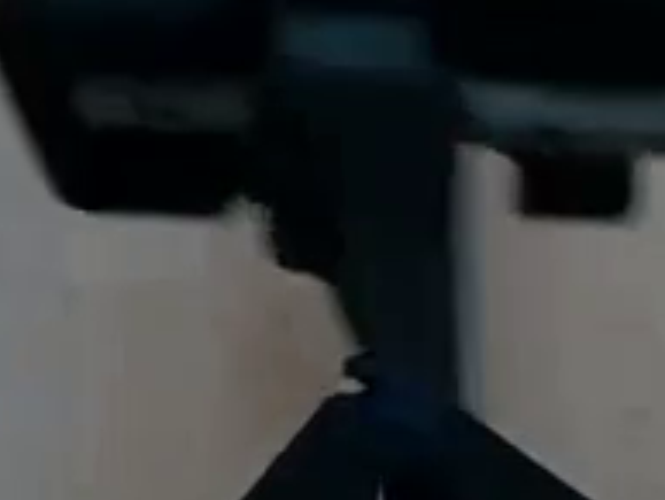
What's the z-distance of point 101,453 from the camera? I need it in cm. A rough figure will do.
31cm
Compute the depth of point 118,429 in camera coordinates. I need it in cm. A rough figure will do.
31cm
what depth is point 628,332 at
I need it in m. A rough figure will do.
0.38m
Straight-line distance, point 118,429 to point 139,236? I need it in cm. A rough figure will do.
7cm
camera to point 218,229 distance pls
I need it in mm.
359mm
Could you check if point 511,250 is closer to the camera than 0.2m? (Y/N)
N
